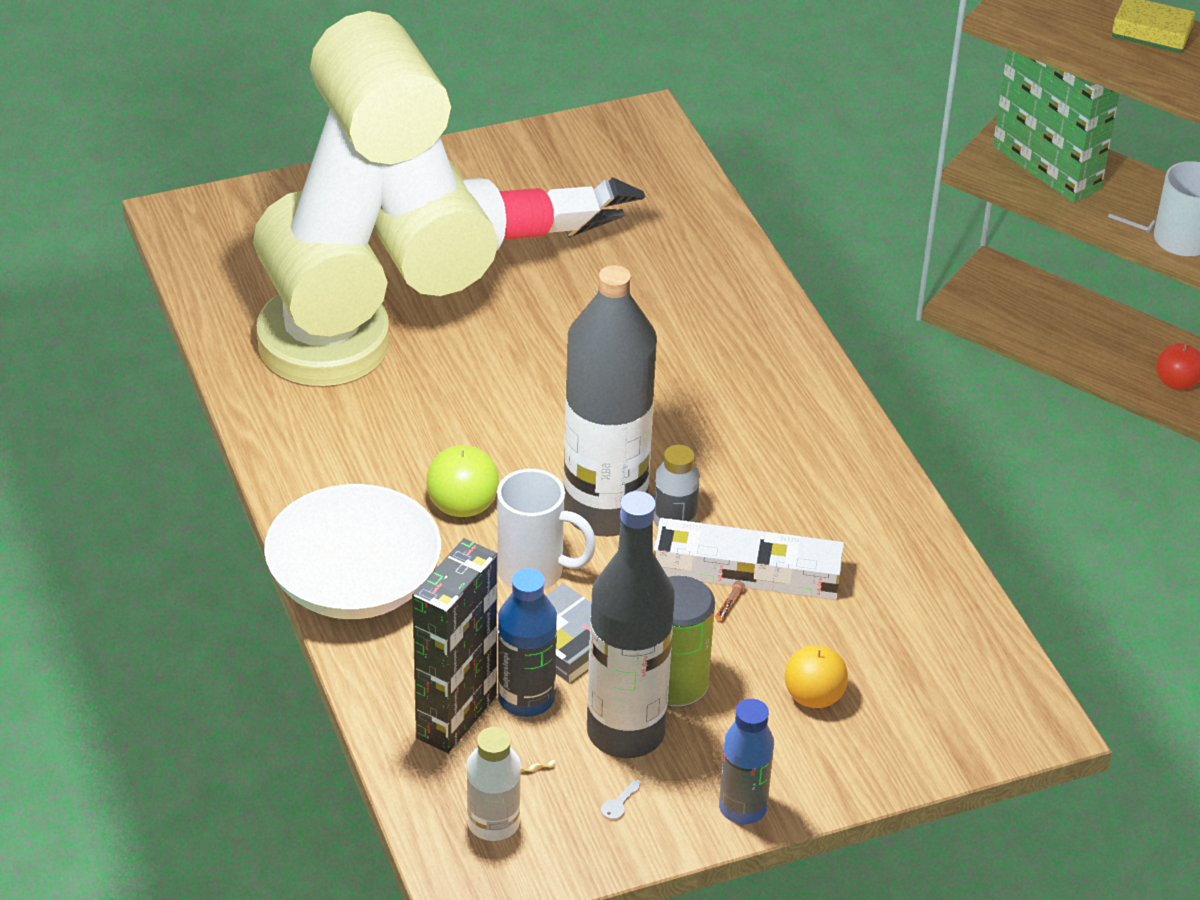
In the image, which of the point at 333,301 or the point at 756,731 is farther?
the point at 333,301

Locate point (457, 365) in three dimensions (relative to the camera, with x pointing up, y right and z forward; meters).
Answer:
(0.092, -0.156, 3.060)

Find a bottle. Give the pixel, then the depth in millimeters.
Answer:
(677, 486), 2835 millimeters

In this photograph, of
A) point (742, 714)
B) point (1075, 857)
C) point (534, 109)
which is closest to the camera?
point (742, 714)

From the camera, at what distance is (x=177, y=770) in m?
3.57

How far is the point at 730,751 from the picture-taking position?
8.351 feet

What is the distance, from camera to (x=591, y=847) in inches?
101.48

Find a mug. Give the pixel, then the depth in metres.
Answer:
(536, 527), 2.751 metres

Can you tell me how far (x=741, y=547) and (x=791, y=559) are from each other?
2.04 inches

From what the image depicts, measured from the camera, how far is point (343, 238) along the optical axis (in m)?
2.94

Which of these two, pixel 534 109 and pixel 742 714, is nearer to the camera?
pixel 742 714

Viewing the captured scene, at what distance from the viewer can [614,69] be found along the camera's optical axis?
4.71m

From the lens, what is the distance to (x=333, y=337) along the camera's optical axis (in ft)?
9.91

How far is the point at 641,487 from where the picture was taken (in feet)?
9.35

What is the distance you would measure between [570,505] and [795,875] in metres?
0.82

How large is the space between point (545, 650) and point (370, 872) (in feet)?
3.02

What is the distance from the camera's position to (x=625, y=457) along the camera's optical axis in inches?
110.29

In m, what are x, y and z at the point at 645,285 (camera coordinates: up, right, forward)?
(0.186, 0.051, 3.169)

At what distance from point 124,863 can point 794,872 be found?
0.83 metres
